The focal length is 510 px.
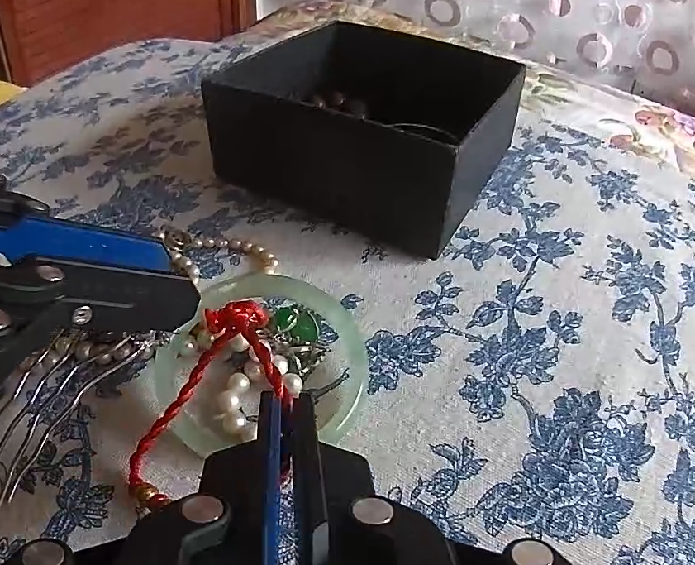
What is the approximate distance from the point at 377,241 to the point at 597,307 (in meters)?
0.104

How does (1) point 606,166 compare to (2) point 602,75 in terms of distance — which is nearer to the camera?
(1) point 606,166

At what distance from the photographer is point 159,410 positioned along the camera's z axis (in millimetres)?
161

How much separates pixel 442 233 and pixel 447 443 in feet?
0.289

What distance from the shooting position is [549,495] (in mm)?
145

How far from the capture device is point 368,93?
1.011ft

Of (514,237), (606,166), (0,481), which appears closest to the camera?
(0,481)

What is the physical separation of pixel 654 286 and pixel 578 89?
3.778 feet

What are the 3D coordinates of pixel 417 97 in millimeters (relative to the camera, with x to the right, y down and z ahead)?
(45, -112, 294)

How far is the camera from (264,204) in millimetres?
246

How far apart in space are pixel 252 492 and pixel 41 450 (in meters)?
0.108

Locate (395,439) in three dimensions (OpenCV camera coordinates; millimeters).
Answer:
(16, 51, 160)

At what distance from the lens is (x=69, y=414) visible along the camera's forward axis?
0.156m

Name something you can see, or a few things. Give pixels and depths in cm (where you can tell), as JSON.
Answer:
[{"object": "red cord", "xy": [180, 405]}, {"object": "bed", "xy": [660, 386], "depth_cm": 17.7}, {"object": "jade bangle", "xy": [348, 393]}]

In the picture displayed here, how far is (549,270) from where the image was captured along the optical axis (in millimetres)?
222

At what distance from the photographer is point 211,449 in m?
0.152

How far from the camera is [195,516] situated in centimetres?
7.3

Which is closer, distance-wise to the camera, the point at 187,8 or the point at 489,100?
the point at 489,100
